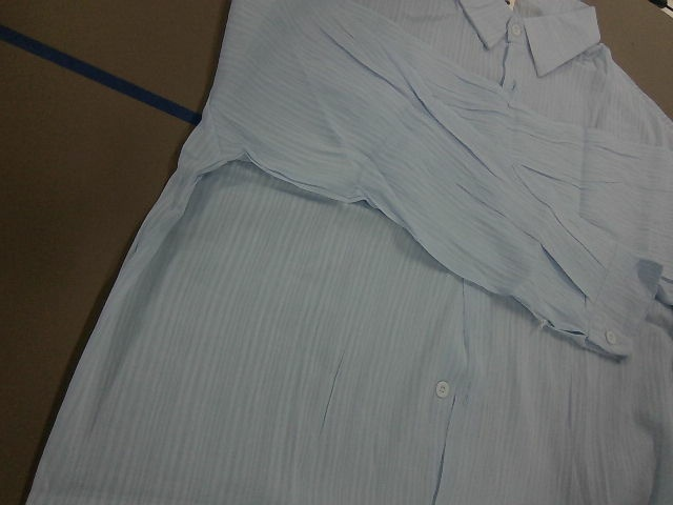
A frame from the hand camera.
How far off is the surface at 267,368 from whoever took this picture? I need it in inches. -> It's roughly 13.4 in from the lens.
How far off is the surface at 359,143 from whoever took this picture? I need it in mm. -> Roughly 401 mm from the viewpoint.
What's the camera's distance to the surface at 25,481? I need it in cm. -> It's about 27.8 cm away.
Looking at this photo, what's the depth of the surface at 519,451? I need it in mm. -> Maybe 396 mm.
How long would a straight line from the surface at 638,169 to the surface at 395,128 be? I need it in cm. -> roughly 29.3 cm
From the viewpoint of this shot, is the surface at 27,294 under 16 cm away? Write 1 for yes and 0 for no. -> 0
